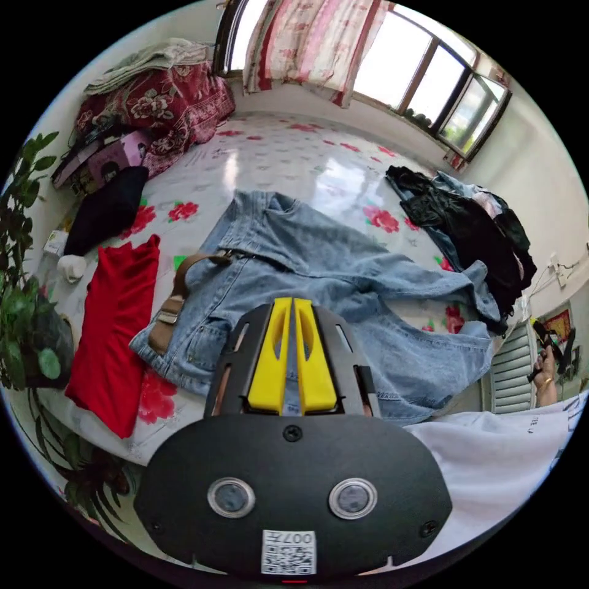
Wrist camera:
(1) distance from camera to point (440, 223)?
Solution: Approximately 47.5 cm
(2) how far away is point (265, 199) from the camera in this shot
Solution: Approximately 33.6 cm
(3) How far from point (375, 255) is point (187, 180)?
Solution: Approximately 56.6 cm
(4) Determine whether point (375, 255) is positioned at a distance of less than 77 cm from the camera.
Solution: Yes
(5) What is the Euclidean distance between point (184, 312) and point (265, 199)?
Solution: Approximately 28.0 cm
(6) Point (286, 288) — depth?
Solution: Approximately 26.6 cm
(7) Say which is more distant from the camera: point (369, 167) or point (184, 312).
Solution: Point (369, 167)
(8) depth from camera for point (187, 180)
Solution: Approximately 38.2 cm
